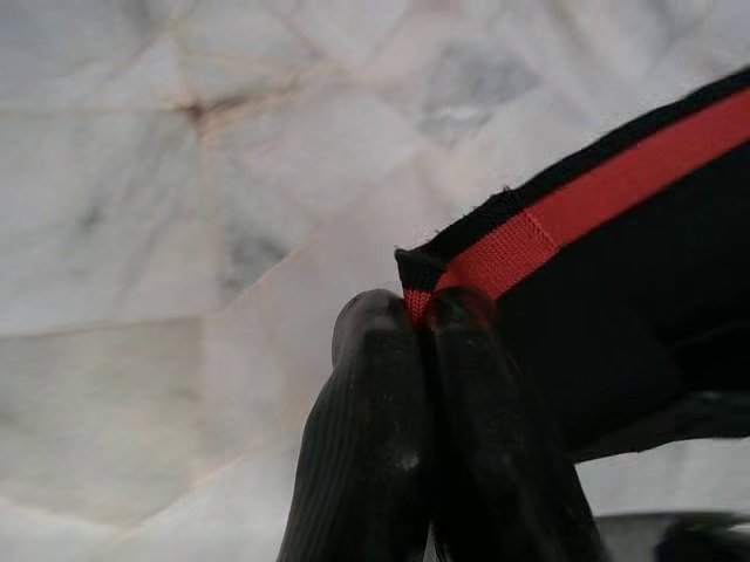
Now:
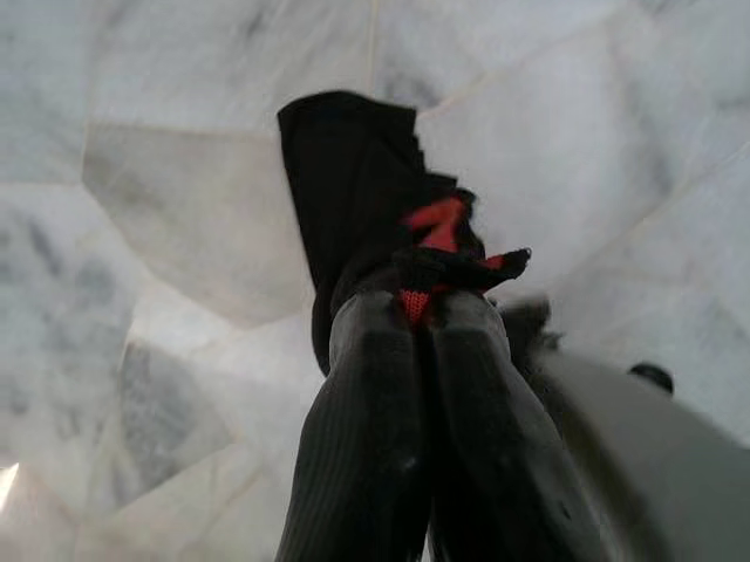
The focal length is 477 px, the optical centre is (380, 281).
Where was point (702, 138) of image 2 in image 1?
hidden
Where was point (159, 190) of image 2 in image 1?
[8, 403]
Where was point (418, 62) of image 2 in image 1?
[260, 222]
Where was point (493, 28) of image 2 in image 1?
[321, 181]
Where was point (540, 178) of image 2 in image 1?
hidden
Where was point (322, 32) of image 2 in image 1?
[163, 213]
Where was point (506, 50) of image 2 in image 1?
[336, 198]
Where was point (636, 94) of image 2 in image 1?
[453, 212]
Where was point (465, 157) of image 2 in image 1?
[322, 297]
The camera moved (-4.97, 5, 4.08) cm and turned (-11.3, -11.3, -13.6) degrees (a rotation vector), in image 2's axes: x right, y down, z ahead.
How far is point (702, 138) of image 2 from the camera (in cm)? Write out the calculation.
Same point in image 1: hidden, so can't triangulate
Estimated depth ~ 62.7 cm
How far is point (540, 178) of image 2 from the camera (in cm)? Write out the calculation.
Same point in image 1: hidden, so can't triangulate
Estimated depth ~ 62.6 cm
